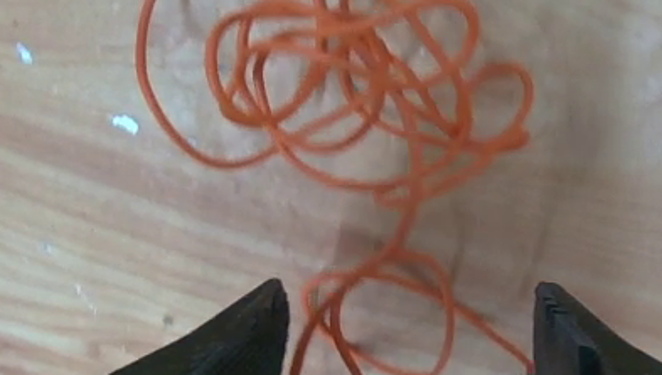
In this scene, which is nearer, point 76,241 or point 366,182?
point 366,182

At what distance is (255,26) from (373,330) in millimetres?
77

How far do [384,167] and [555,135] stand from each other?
0.038m

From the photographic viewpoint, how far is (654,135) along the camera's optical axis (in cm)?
14.7

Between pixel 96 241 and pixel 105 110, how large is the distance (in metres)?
0.033

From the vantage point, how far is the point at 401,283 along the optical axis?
172 millimetres

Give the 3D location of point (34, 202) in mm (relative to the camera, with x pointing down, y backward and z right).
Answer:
(4, -186, -70)

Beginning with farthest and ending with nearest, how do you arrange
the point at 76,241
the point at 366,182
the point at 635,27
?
the point at 76,241 → the point at 366,182 → the point at 635,27

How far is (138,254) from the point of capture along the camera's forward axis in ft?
0.607

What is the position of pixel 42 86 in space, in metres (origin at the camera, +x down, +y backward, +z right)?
(-0.023, -0.176, -0.064)

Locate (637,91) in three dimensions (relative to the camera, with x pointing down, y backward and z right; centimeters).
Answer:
(-2.0, -14.5, 6.5)

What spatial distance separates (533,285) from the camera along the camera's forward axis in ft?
0.540

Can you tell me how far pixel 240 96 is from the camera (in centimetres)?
16.6

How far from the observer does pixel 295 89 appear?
16.2 centimetres

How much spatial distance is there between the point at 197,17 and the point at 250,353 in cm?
7.7

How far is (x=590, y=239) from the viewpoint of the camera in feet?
0.518

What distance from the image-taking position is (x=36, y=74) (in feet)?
0.575

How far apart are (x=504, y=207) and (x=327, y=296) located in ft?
0.159

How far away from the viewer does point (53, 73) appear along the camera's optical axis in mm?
174

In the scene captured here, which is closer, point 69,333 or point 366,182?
point 366,182

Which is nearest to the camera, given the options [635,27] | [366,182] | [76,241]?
[635,27]
